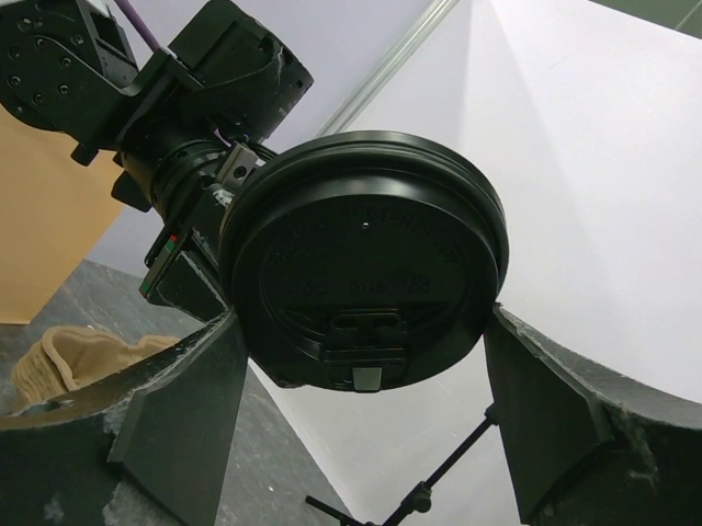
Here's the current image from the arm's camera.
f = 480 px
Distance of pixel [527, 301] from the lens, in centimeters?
74.4 centimeters
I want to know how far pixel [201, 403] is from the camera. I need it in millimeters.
107 millimeters
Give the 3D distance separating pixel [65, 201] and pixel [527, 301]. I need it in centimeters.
63.7 centimeters
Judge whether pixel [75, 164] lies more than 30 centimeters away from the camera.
Yes
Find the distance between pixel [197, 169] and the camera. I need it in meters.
0.248 meters
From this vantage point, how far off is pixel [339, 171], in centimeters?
11.7 centimeters
